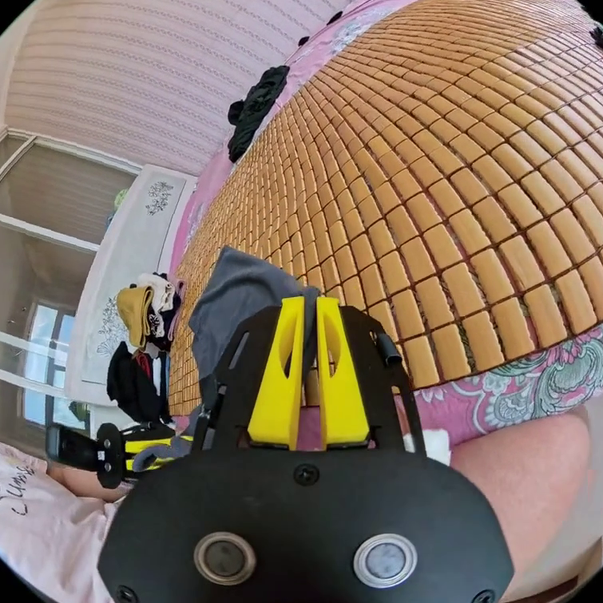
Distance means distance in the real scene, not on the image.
Between the spot at pixel column 160, row 163 and the spot at pixel column 359, row 118, how far is it? Round it. Say it as you would aloud.
One hundred eighty-five centimetres.
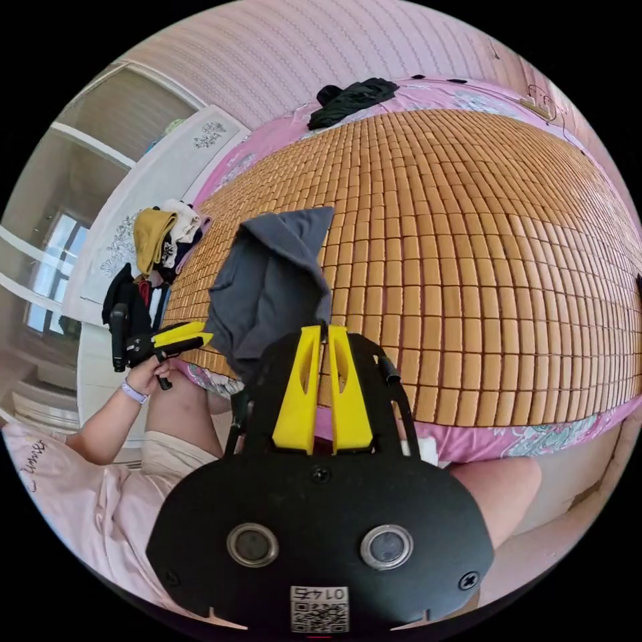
Between the spot at pixel column 380, row 417 and the spot at pixel column 242, row 315, how far is it? Round it. Say it as you would aloud.
Twenty-seven centimetres.
